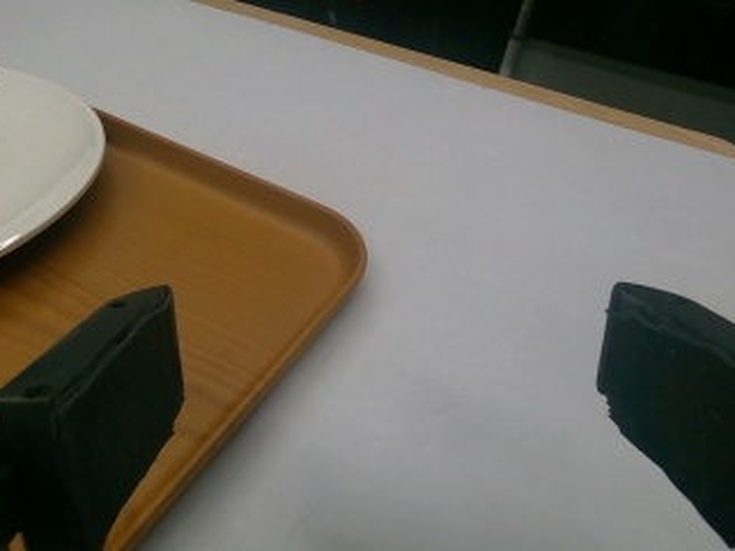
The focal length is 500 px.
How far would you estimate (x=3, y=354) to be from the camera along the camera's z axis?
15.2 cm

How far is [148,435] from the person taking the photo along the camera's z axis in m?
0.08

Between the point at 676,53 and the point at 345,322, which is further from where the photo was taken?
the point at 676,53

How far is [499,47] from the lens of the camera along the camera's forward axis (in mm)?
1562

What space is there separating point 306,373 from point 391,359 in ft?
0.10

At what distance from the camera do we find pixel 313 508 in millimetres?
136

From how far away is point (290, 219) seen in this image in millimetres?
219

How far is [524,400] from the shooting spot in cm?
17.6

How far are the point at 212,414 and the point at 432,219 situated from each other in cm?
14.6

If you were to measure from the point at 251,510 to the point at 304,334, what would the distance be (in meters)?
0.06

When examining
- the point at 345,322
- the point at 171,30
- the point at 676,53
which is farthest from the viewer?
the point at 676,53

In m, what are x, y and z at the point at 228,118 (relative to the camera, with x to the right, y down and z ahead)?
(-0.084, -0.094, 0.296)

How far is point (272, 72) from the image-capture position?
1.178ft

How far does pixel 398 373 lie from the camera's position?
0.18m

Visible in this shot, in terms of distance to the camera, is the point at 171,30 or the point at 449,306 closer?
the point at 449,306

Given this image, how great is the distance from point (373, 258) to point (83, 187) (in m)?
0.12

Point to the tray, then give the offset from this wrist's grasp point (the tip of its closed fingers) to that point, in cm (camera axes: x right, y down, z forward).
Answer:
(207, 262), offset (-6.8, -1.1, 8.4)

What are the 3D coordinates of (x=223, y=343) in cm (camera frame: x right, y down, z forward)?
(-4.9, 2.3, 16.9)
